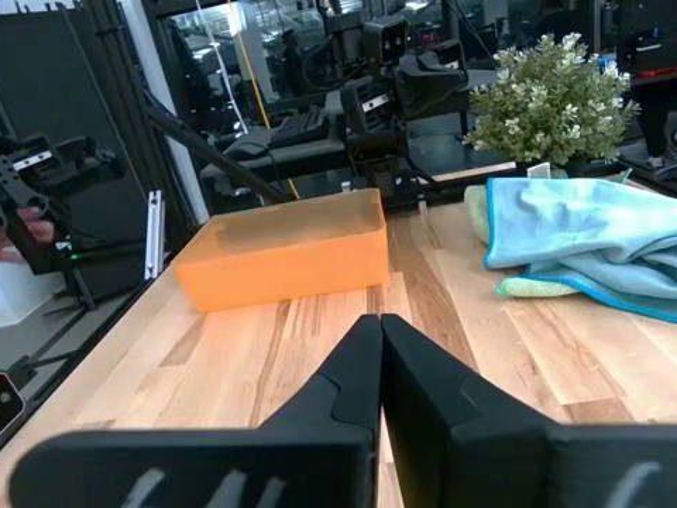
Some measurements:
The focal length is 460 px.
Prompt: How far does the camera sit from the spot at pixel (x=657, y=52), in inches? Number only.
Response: 93.7

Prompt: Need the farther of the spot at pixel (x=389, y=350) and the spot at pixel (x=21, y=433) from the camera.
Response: spot at pixel (x=21, y=433)

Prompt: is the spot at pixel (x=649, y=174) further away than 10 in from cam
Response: Yep.

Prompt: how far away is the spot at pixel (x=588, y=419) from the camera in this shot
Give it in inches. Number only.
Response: 11.8

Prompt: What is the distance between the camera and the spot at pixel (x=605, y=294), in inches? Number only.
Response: 16.3

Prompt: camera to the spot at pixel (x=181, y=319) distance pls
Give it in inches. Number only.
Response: 22.0

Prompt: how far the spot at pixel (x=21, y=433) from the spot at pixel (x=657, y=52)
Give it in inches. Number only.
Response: 119.6

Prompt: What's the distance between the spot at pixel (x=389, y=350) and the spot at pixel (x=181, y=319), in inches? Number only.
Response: 20.4

